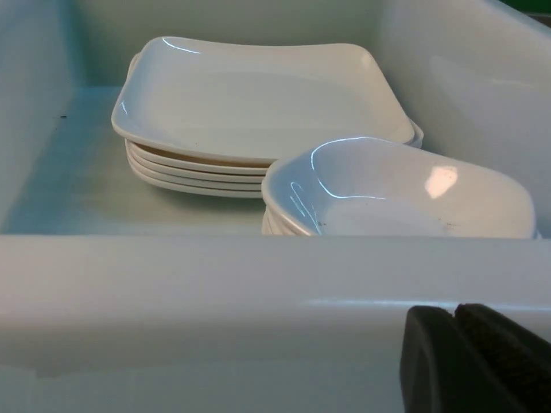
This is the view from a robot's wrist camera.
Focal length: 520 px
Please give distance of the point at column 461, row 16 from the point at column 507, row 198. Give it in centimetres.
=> 20.4 cm
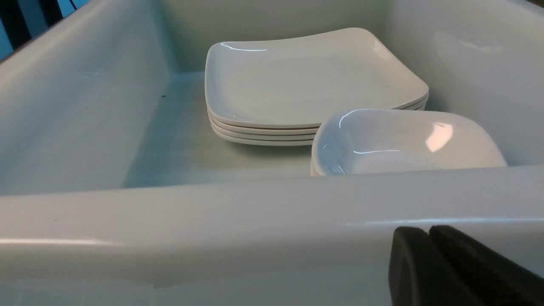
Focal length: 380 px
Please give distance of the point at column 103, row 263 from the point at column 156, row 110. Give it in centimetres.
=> 39.2 cm
